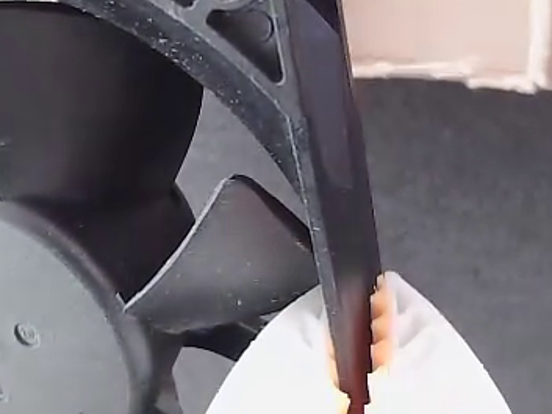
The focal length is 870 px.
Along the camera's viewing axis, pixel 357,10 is 33.8 cm out.
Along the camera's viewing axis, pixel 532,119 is 31.4 cm out.
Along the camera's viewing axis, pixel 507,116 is 31.8 cm out.
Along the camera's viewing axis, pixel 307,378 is 12.1 cm out.
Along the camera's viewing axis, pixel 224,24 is 10.4 cm out.
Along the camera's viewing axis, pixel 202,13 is 10.2 cm out.
